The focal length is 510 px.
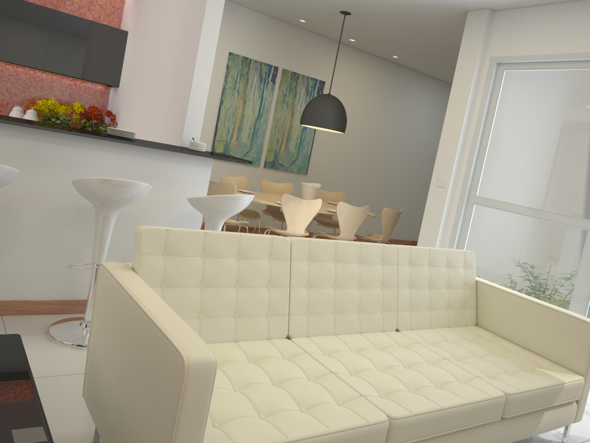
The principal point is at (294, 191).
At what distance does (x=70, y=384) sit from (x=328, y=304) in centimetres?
136

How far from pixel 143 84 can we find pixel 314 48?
133 inches

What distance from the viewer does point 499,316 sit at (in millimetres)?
3316

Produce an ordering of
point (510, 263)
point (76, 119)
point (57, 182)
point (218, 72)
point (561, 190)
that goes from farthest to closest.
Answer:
point (218, 72)
point (76, 119)
point (510, 263)
point (561, 190)
point (57, 182)

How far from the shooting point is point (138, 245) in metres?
2.14

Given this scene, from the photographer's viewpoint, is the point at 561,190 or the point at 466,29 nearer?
the point at 561,190

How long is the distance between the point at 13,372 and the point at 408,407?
1.48 meters

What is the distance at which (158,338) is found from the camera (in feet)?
5.22

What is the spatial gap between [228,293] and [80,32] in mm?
4512

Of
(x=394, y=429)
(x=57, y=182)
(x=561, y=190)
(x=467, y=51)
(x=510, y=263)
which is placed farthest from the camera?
(x=467, y=51)

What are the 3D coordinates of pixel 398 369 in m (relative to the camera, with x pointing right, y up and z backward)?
(0.49, -0.85, -2.43)

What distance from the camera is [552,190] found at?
4671mm

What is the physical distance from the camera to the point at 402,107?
916 centimetres

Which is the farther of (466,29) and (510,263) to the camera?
(466,29)

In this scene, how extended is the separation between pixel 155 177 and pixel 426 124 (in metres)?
7.01

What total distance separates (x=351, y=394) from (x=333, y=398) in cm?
8

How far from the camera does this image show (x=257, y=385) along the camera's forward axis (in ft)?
6.54

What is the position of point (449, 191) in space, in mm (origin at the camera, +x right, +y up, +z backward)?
(1645, 1, -5424)

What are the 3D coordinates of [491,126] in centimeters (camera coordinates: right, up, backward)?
(203, 67, -525)

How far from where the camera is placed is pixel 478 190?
5.30 meters

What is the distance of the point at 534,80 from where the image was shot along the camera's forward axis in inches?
194

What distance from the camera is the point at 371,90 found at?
28.5 feet
